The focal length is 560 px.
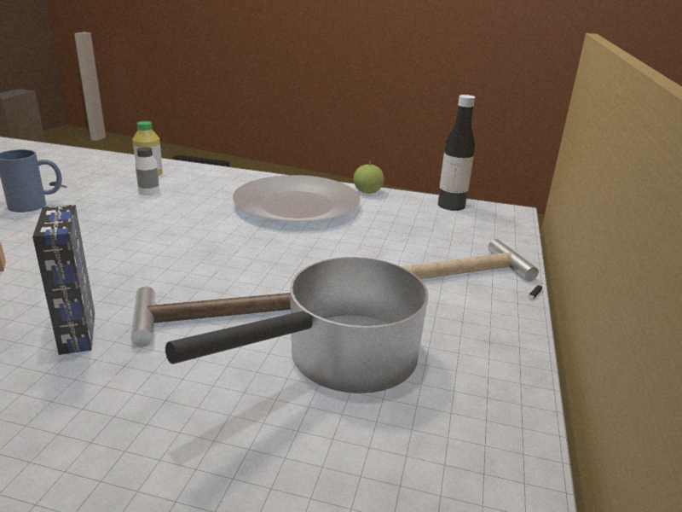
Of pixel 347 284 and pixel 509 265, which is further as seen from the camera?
pixel 509 265

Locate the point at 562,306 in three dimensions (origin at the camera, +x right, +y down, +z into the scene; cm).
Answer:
(34.3, 7.9, 87.5)

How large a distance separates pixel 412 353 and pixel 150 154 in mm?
758

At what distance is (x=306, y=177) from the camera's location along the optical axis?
127.6 cm

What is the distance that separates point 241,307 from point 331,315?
0.126 meters

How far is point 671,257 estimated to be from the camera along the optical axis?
45.4 centimetres

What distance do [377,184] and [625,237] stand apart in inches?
27.05

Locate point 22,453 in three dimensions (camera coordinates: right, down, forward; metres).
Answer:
(-0.317, 0.197, 0.562)

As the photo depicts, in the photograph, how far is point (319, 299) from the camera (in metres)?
0.775

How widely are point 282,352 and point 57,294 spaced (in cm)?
27.8

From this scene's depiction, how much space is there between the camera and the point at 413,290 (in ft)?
2.414

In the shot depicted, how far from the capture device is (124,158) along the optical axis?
140.3 centimetres

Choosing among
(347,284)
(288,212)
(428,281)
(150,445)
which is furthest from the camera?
(288,212)

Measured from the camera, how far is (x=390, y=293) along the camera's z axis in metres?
0.774

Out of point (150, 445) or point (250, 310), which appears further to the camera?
point (250, 310)

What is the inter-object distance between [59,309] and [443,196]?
77.9 centimetres

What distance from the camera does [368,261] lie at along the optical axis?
768mm

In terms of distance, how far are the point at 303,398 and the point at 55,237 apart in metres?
0.335

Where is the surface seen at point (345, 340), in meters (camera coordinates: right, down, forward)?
(0.005, 0.095, 0.630)

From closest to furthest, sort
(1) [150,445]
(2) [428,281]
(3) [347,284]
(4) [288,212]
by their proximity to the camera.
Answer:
(1) [150,445]
(3) [347,284]
(2) [428,281]
(4) [288,212]

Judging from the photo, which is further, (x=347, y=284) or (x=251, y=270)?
(x=251, y=270)

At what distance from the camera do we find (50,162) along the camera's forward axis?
3.575 feet

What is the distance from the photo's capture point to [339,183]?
49.13 inches
